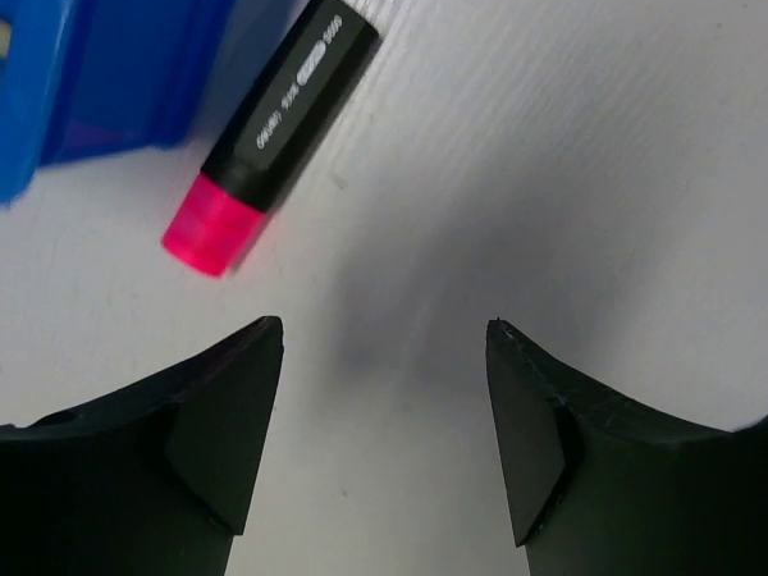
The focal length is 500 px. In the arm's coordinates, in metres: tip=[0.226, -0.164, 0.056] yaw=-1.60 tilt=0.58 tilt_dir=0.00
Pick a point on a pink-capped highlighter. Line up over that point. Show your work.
Pink-capped highlighter: pixel (273, 131)
Going straight down, the gripper lands at: (389, 279)
Offset right in the picture: about -0.037 m
Offset up in the picture: about 0.056 m
Picture right, in the arm's axes = (cos(yaw), sin(yaw)) = (cos(-1.60), sin(-1.60)) = (-0.029, -1.000)
Picture up, in the arm's axes = (-sin(yaw), cos(yaw)) = (1.000, -0.029)
Move = offset right * picture right + offset up * picture up = -0.037 * (-0.029, -1.000) + 0.056 * (1.000, -0.029) = (0.057, 0.035) m
New position = tip + move = (0.226, -0.164) + (0.057, 0.035) = (0.283, -0.129) m
Distance to move = sqrt(0.057^2 + 0.035^2) = 0.067 m
Lined up before moving (within 0.02 m)? 0.067 >= 0.02, so no
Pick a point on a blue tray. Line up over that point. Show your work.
Blue tray: pixel (76, 51)
Going straight down, the gripper lands at: (389, 279)
Offset right in the picture: about -0.062 m
Offset up in the picture: about 0.074 m
Picture right, in the arm's axes = (cos(yaw), sin(yaw)) = (cos(-1.60), sin(-1.60)) = (-0.029, -1.000)
Picture up, in the arm's axes = (-sin(yaw), cos(yaw)) = (1.000, -0.029)
Move = offset right * picture right + offset up * picture up = -0.062 * (-0.029, -1.000) + 0.074 * (1.000, -0.029) = (0.076, 0.060) m
New position = tip + move = (0.226, -0.164) + (0.076, 0.060) = (0.302, -0.104) m
Distance to move = sqrt(0.076^2 + 0.060^2) = 0.097 m
Lined up before moving (within 0.02 m)? 0.097 >= 0.02, so no
